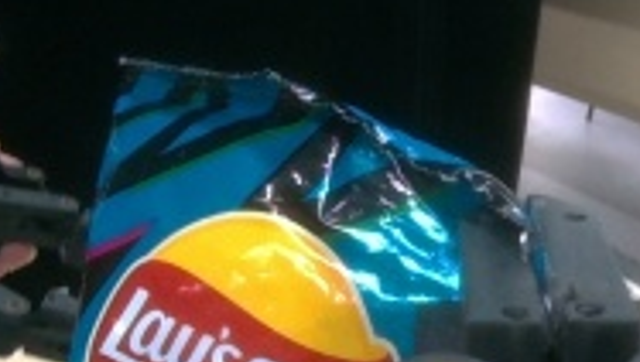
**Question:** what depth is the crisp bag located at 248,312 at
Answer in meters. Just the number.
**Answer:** 0.11

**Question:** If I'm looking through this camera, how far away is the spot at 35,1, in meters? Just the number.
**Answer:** 1.21

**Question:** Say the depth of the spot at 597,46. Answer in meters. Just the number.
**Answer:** 1.77

